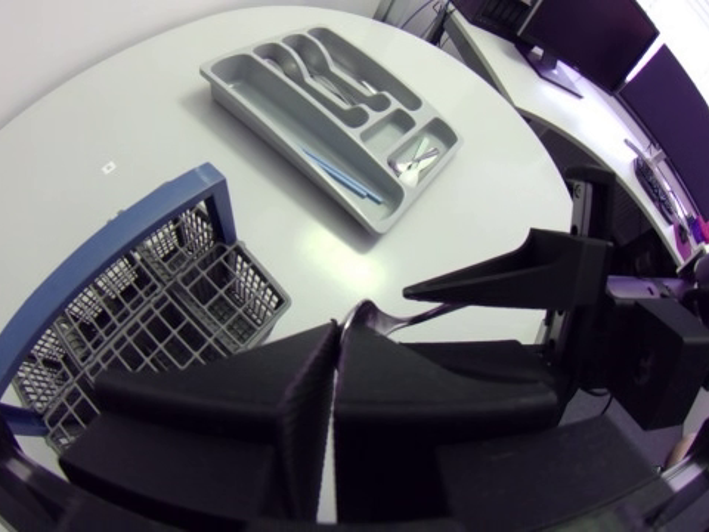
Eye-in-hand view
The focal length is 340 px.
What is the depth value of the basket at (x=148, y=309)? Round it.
About 8 inches
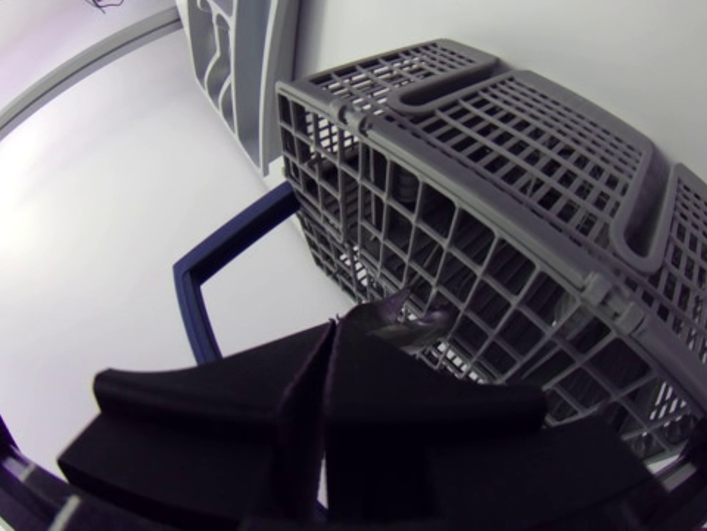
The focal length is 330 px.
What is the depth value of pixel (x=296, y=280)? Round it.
About 29 inches
